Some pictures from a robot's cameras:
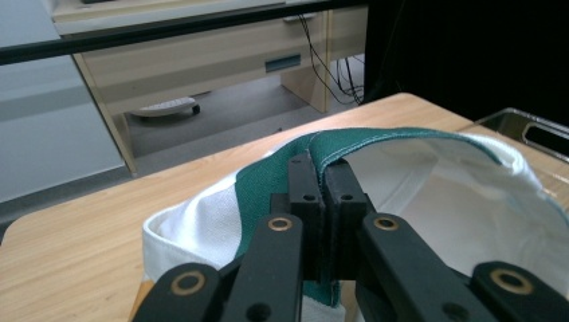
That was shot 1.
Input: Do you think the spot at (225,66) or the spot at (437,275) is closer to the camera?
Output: the spot at (437,275)
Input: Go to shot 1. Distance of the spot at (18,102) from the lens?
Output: roughly 3.6 feet
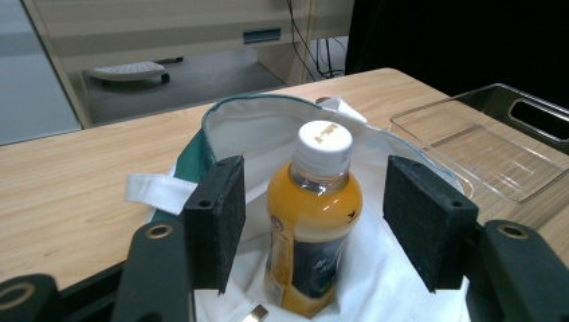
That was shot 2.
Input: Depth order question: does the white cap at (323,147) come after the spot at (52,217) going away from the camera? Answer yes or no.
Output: no
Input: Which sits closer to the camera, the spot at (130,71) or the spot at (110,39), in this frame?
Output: the spot at (110,39)
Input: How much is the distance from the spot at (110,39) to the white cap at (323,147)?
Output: roughly 4.5 feet
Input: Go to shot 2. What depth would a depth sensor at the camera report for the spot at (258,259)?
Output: roughly 0.9 feet
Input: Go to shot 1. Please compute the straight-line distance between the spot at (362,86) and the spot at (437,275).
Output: roughly 6.6 feet
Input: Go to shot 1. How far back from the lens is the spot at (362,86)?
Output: roughly 6.4 feet
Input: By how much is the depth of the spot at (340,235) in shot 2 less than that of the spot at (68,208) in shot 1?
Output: 0.9 feet
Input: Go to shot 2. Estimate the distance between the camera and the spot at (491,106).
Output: roughly 1.6 feet
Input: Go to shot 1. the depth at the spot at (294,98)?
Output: roughly 6.8 feet
